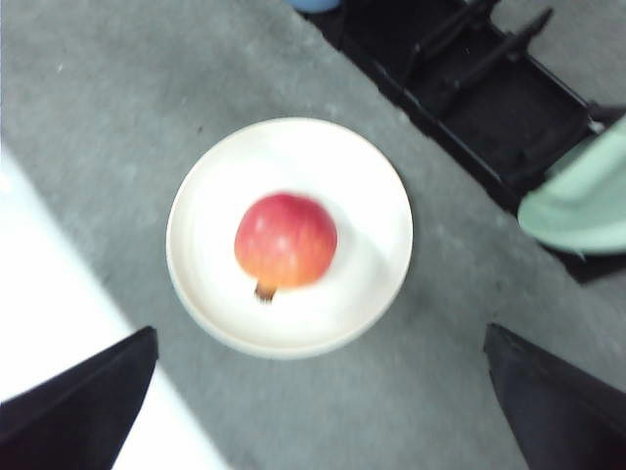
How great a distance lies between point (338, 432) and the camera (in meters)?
0.34

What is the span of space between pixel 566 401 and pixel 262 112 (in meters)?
0.38

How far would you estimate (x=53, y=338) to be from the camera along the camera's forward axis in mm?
375

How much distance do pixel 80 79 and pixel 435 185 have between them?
361mm

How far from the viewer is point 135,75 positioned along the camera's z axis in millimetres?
439

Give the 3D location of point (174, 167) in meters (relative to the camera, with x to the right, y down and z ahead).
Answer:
(-0.136, -0.061, 0.411)

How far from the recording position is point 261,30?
0.44 meters

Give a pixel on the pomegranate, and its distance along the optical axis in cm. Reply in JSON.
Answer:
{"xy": [287, 242], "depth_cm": 30.7}

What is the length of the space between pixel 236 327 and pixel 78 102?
10.89 inches

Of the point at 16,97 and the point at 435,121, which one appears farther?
the point at 16,97

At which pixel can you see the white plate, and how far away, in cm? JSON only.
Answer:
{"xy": [372, 187], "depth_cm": 38.3}

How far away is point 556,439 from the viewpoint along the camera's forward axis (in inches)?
3.38

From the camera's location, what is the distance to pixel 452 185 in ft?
1.28

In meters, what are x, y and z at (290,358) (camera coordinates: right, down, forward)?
(-0.025, 0.102, 0.360)

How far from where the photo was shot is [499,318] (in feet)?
1.17

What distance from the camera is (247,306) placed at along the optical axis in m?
0.37

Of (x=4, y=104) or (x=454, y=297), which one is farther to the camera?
(x=4, y=104)

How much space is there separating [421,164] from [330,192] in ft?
0.28

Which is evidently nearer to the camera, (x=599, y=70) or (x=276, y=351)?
(x=276, y=351)
